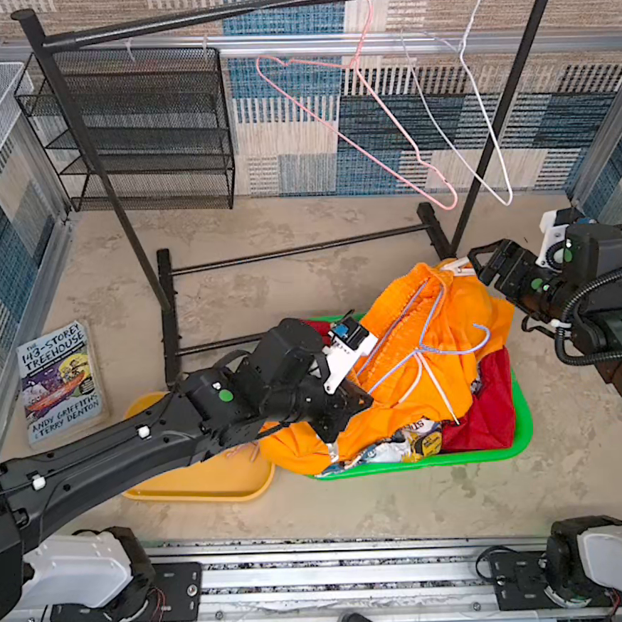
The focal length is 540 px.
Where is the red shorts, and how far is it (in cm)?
(485, 416), 83.3 cm
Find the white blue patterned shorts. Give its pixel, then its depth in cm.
(423, 436), 79.7 cm
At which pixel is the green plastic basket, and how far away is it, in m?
(448, 457), 0.806 m
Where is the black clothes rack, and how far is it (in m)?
(164, 294), 0.988 m
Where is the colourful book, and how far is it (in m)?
(60, 390), 0.921 m
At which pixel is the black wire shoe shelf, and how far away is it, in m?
(158, 118), 1.112 m
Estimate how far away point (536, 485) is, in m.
0.847
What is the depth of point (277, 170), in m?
1.216
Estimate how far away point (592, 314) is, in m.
0.573
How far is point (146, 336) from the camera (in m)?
0.988
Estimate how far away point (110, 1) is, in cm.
90.7
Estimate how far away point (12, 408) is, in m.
0.941
